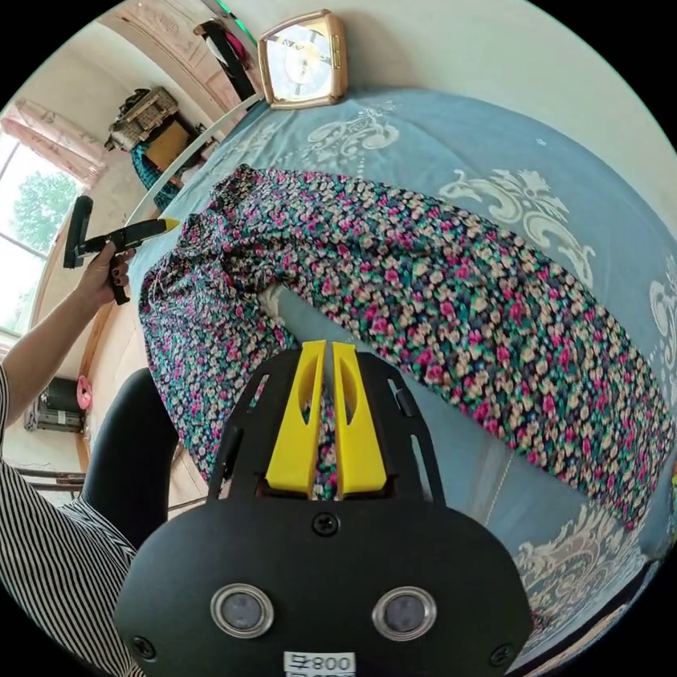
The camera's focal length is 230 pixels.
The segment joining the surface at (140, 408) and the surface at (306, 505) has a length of 53.1 cm.
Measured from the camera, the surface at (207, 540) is 3.3 cm away.
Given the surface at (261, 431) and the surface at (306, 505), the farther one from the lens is the surface at (261, 431).
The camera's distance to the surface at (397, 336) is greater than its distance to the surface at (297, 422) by 14.2 cm.
